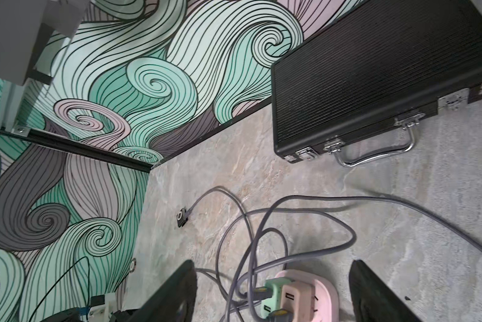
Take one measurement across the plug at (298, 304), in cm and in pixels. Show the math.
Physical span ~ 4.4 cm
Opposite edges: (280, 303), (313, 306)
Apparent span = sqrt((313 - 280)**2 + (306 - 303)**2) = 33 px
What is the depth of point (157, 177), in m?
0.740
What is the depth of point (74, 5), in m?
0.206
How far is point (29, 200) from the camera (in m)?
0.574
